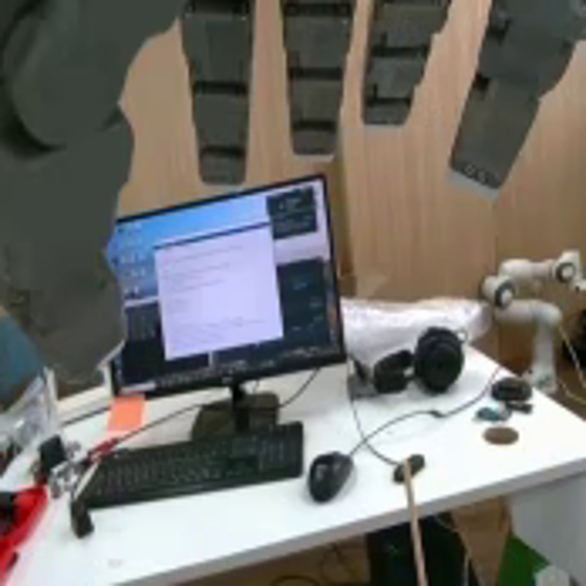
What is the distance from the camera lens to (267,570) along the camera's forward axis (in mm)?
1842

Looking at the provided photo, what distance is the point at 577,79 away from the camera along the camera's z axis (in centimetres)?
280.2

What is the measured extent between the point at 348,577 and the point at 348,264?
132.2 cm

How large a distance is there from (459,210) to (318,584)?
5.668 feet

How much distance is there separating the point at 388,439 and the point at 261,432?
0.269 m

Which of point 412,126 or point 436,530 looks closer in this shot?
point 436,530

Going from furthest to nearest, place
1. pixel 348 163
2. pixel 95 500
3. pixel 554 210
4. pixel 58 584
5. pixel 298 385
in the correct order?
pixel 554 210 → pixel 348 163 → pixel 298 385 → pixel 95 500 → pixel 58 584

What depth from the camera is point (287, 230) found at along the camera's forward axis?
104.5 centimetres

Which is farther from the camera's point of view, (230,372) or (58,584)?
(230,372)

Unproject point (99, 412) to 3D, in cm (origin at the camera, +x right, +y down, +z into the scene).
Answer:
(-55.1, 25.6, 130.4)

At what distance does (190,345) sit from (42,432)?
40.0cm

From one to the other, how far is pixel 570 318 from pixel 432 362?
7.975 ft

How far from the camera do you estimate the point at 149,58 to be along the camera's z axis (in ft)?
8.503

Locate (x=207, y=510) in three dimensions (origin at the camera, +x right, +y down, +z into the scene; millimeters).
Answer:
(-151, 287, 809)

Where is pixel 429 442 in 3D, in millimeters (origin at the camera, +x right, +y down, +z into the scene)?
(257, 213, 872)

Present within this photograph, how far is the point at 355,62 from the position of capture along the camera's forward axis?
8.197ft

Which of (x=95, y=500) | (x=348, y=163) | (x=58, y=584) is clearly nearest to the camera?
(x=58, y=584)

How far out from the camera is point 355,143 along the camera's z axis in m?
2.547

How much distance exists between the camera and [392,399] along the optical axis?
3.427 ft

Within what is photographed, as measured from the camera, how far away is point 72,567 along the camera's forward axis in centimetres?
73.5

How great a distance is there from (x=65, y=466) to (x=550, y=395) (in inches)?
101.44

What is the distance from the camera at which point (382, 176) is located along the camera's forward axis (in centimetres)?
257.8

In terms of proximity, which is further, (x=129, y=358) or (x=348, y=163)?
(x=348, y=163)
